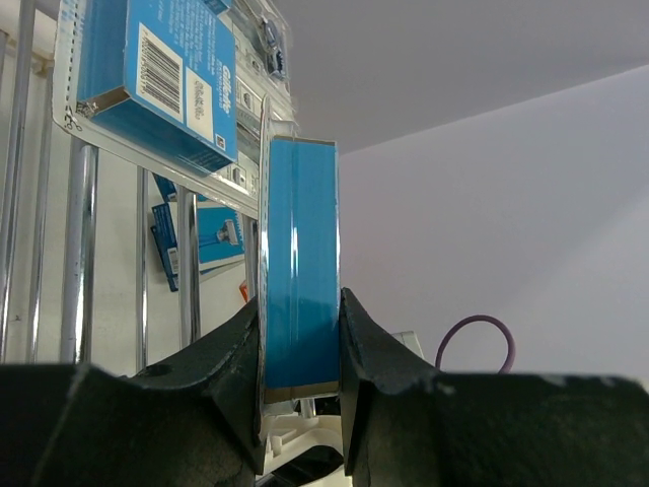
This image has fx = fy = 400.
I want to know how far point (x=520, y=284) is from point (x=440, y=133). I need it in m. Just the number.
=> 0.431
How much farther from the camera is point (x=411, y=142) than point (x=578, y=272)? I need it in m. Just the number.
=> 0.182
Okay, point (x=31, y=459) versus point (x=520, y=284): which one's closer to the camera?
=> point (x=31, y=459)
